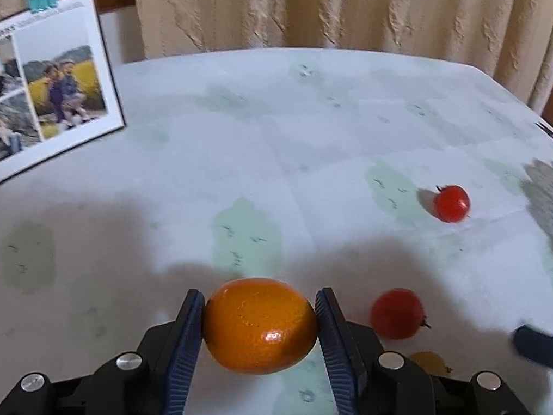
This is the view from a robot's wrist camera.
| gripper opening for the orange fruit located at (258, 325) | 3.9 centimeters |
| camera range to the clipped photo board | 22.8 centimeters |
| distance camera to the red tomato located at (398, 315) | 15.0 centimeters |
